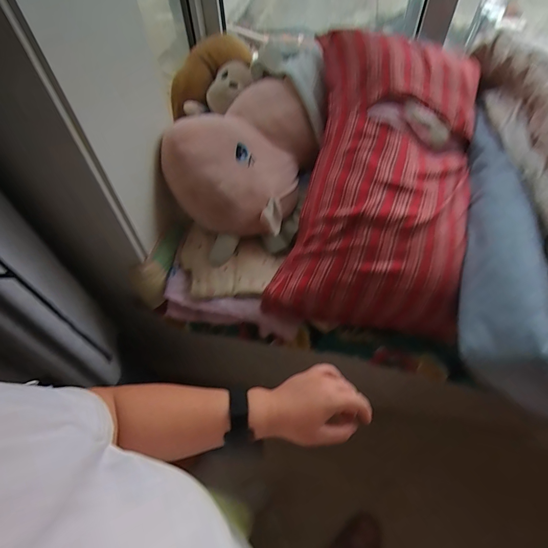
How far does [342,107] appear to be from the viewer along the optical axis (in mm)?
710

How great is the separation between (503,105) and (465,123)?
0.386 ft

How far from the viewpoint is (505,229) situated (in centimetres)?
57.7

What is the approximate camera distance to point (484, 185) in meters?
0.66

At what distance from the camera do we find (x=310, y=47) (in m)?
0.76

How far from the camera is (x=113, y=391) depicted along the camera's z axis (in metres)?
0.38

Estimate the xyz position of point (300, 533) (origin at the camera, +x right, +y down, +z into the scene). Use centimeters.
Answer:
(8.8, 86.3, 112.2)

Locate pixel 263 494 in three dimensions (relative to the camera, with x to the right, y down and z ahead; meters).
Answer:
(-0.037, 0.773, 1.183)

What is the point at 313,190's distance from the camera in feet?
2.30

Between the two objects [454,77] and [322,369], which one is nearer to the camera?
[322,369]

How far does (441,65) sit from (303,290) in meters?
0.57

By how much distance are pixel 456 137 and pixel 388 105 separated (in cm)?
17.3

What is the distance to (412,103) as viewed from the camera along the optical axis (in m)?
0.68

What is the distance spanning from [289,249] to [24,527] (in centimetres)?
62.1

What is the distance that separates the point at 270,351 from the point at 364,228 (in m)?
0.34

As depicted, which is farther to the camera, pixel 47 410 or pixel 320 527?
pixel 320 527

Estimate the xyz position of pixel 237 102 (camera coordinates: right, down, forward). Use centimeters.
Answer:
(-8.0, -37.7, 74.1)

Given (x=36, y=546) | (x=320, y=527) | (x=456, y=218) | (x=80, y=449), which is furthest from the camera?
(x=320, y=527)

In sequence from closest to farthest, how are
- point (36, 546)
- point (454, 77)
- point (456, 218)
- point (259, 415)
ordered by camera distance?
1. point (36, 546)
2. point (259, 415)
3. point (456, 218)
4. point (454, 77)

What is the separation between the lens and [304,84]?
0.77m

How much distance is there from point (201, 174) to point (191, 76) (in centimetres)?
35.4

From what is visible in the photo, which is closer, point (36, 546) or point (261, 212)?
point (36, 546)

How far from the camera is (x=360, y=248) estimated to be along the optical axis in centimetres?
61.2
